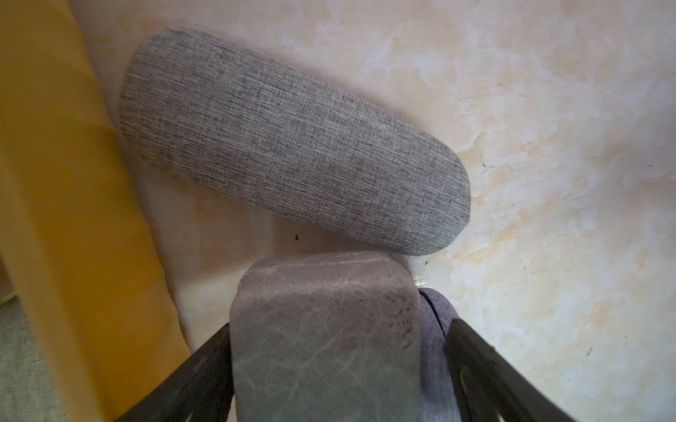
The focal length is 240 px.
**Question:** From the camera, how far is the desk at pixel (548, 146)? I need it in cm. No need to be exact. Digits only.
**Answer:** 15

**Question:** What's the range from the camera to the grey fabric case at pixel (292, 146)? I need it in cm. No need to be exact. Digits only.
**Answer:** 9

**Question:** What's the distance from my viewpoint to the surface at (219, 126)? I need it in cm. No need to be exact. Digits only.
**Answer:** 9

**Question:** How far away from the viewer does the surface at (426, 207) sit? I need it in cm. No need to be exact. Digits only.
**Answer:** 11

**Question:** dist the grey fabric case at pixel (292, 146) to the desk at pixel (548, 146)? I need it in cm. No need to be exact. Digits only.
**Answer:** 16

